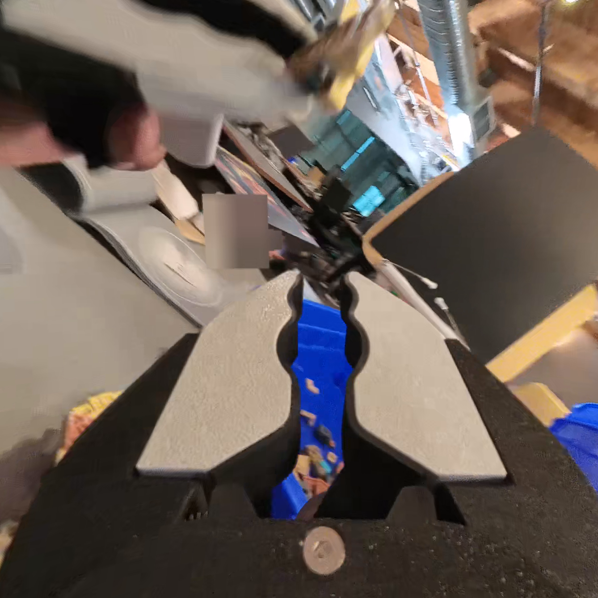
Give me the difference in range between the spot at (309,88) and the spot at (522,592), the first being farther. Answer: 8.0 centimeters.
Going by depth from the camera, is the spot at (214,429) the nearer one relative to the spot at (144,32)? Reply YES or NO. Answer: YES
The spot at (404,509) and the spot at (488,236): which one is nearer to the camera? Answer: I'd say the spot at (404,509).
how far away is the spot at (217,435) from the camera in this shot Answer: It's 7.0 centimeters away.
